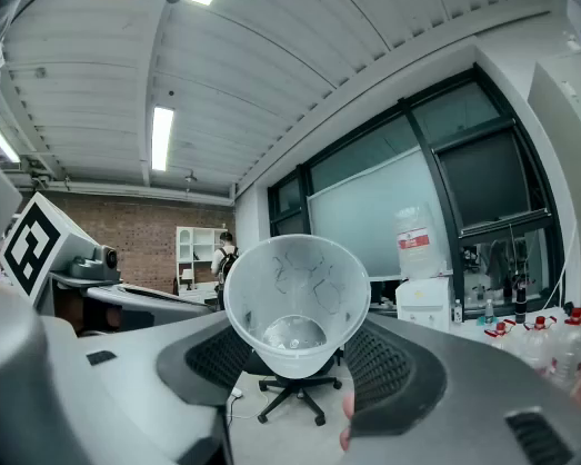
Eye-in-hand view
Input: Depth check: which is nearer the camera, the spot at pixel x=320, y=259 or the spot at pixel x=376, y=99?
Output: The spot at pixel x=320, y=259
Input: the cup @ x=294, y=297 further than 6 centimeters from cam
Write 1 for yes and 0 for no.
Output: 1
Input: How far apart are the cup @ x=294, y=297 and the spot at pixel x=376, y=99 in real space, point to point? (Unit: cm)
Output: 209.9 centimeters
